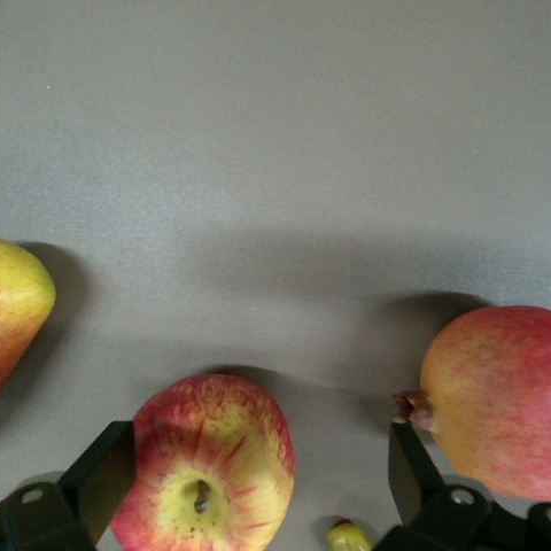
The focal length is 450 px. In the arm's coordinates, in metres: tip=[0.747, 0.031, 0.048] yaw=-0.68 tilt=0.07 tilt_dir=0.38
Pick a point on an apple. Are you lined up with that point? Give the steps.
Apple: at (204, 475)
Where the gripper would land: (261, 448)
Gap right in the picture ≈ -0.020 m
Gap up in the picture ≈ -0.004 m
Picture right, in the arm's axes = (cos(yaw), sin(yaw)) = (cos(-0.68), sin(-0.68)) = (0.778, -0.629)
Picture up, in the arm's axes = (-sin(yaw), cos(yaw)) = (0.629, 0.778)
Move = gap right × picture right + gap up × picture up = -0.020 × (0.778, -0.629) + (-0.004) × (0.629, 0.778) = (-0.018, 0.009) m
New position = tip + move = (0.747, 0.031) + (-0.018, 0.009) = (0.729, 0.040) m
Distance to move = √((-0.018)² + 0.009²) = 0.02012 m
Lined up (within 0.02 m)? 0.02012 ≥ 0.02, so no
